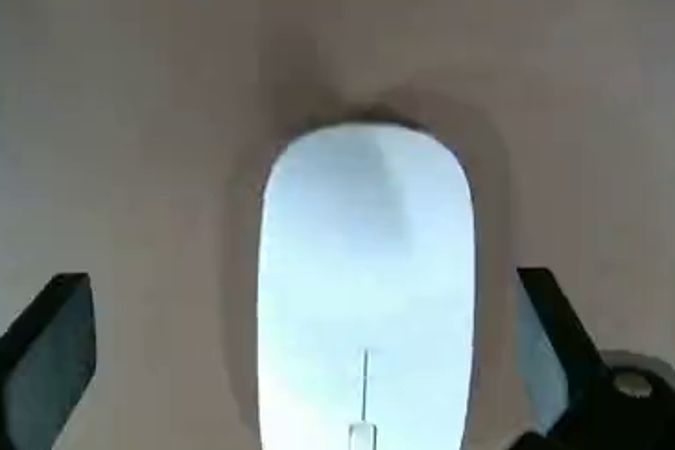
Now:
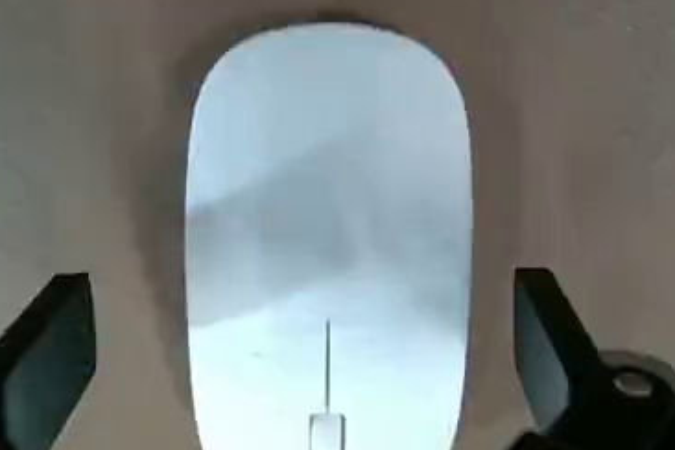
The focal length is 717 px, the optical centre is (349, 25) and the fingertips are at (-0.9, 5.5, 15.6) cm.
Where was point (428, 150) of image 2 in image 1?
[445, 224]
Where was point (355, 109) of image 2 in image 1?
[387, 192]
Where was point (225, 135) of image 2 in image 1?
[288, 214]
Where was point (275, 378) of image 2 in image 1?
[321, 397]
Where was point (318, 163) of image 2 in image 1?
[357, 233]
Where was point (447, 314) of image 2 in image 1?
[456, 345]
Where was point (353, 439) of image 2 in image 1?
[382, 444]
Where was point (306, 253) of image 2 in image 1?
[346, 303]
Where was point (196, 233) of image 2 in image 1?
[264, 288]
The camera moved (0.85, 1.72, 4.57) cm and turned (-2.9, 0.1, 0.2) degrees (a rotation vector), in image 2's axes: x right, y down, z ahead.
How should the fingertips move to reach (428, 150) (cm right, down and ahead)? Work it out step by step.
In image 1: (445, 224)
Lens distortion: small
With the camera's turn undone = (445, 224) rotated by (2.9, -0.1, -0.2) degrees = (443, 185)
Parallax in y = 185 - 150 = 35 px
Pixels from centre = 185 - 25 = 160 px
Depth = (focal length * move down - pixels from centre * move ahead) / parallax = (717 * 1.72 - 160 * 4.57) / 35 = (1233.24 - 731.2) / 35 = 502.04 / 35 = 14.3 cm
Right of the camera = (x - centre x) * depth / focal length = (428 - 349) * 14.3 / 717 = 1.6 cm
Down from the camera = (y - centre y) * depth / focal length = (150 - 25) * 14.3 / 717 = 2.5 cm
From the fingertips = (right, down, depth) - fingertips = (1.6, 2.5, 14.3) - (-0.9, 5.5, 15.6) = (2.5, -3.0, -1.3) cm
Would closing now pinch that exact spot? no
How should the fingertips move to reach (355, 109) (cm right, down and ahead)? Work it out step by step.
In image 1: (387, 192)
Lens distortion: small
With the camera's turn undone = (387, 192) rotated by (2.9, -0.1, -0.2) degrees = (386, 154)
Parallax in y = 154 - 109 = 45 px
Pixels from centre = 154 - 25 = 129 px
Depth = (focal length * move down - pixels from centre * move ahead) / parallax = (717 * 1.72 - 129 * 4.57) / 45 = (1233.24 - 589.53) / 45 = 643.71 / 45 = 14.3 cm
Right of the camera = (x - centre x) * depth / focal length = (355 - 349) * 14.3 / 717 = 0.1 cm
Down from the camera = (y - centre y) * depth / focal length = (109 - 25) * 14.3 / 717 = 1.7 cm
From the fingertips = (right, down, depth) - fingertips = (0.1, 1.7, 14.3) - (-0.9, 5.5, 15.6) = (1.0, -3.8, -1.3) cm
Would closing now pinch that exact spot? no
